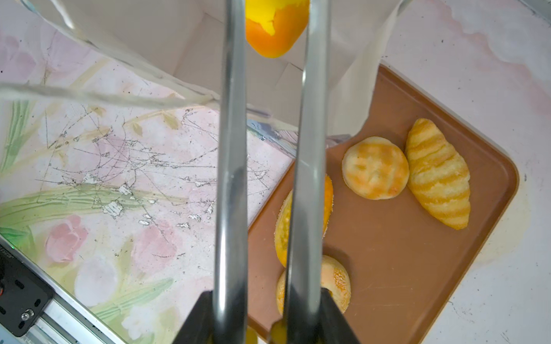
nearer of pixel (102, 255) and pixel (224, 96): pixel (224, 96)
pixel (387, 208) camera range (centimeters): 37.5
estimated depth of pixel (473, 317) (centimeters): 38.8
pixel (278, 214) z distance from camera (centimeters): 36.8
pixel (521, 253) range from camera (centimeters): 38.9
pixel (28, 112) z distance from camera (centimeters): 35.2
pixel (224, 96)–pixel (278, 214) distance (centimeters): 30.7
